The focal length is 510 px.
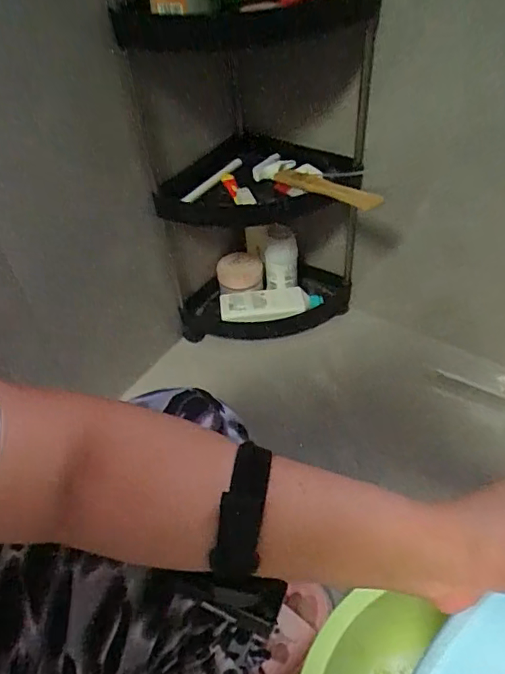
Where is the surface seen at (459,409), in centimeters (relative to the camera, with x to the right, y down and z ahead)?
(39.1, 13.7, 96.6)

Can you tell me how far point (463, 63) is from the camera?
62.4 centimetres

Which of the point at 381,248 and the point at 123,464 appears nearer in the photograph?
the point at 123,464

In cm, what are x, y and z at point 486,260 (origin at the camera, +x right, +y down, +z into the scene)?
(40.8, -13.4, 89.1)

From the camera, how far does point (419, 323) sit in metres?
0.99

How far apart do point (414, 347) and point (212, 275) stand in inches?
16.91

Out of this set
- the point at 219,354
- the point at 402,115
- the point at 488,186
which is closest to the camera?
the point at 402,115

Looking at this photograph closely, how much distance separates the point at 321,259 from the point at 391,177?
0.678ft

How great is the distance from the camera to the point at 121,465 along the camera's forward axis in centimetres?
27.8

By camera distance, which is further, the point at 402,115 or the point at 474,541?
the point at 402,115

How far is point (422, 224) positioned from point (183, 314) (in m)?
0.48

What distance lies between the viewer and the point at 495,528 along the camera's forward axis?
27.6cm

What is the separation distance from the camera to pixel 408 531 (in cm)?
28.0

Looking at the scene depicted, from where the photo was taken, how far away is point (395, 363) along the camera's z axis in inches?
40.00

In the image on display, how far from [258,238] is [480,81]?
0.43m

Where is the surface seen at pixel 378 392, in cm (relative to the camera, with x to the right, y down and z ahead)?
(25.6, 11.2, 103.9)

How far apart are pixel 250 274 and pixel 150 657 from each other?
2.458ft

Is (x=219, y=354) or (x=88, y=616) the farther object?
(x=219, y=354)

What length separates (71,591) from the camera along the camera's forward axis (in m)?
0.33

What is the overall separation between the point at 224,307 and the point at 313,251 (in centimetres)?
20.2

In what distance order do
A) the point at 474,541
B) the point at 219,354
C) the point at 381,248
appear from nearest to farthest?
the point at 474,541, the point at 381,248, the point at 219,354

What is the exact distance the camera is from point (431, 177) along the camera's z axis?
0.83 metres

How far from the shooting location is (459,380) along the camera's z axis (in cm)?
96.5
